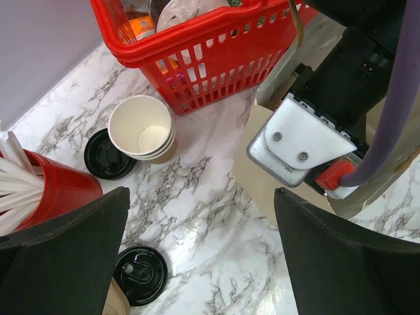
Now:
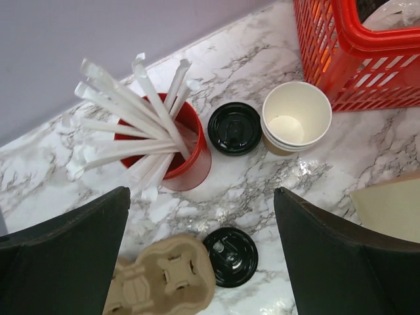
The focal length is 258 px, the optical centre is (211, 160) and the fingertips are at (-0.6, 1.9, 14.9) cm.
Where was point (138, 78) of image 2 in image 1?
out of view
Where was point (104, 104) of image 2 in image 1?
out of view
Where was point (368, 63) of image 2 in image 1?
[166, 66]
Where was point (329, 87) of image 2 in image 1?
[163, 92]
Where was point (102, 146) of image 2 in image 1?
out of view
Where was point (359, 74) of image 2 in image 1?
[170, 76]
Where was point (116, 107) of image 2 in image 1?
out of view
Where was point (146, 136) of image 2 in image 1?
[4, 193]
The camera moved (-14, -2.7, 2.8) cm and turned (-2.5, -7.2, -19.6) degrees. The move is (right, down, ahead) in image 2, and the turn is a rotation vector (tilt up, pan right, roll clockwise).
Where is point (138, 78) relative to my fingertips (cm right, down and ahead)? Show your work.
Same point in image 1: out of view, so can't triangulate
Depth by eye ≈ 27.9 cm
Right of the camera ≈ -8.0 cm
Down from the camera ≈ -9.0 cm
Offset = (right, down, depth) − fingertips = (-8.0, -9.0, 27.9) − (-0.6, 1.9, 14.9) = (-7.4, -10.9, 13.0) cm
Between the fingers? no
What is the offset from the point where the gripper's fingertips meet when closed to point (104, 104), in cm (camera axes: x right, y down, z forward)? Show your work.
Same point in image 1: out of view, so can't triangulate
Depth by eye ≈ 28.5 cm
Right of the camera ≈ -12.0 cm
Down from the camera ≈ -6.3 cm
Offset = (right, down, depth) − fingertips = (-12.0, -6.3, 28.5) − (-0.6, 1.9, 14.9) = (-11.4, -8.2, 13.6) cm
Between the fingers? no
